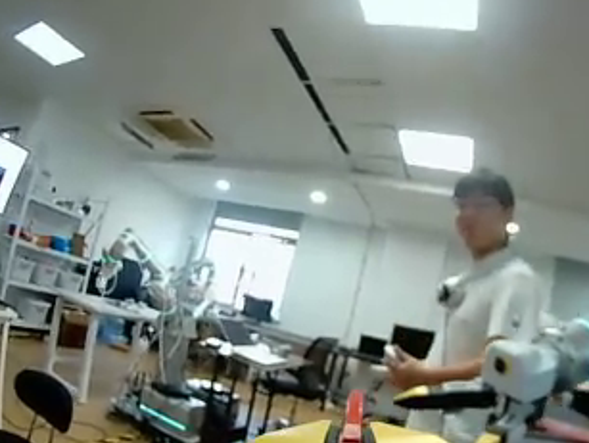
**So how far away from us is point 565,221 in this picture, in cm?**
348.9 centimeters

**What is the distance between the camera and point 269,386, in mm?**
2978 millimeters

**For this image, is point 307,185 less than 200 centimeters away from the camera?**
no

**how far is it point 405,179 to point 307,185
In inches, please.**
46.4 inches

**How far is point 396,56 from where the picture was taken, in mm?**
2242 millimeters

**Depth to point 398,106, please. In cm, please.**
277.4 centimeters

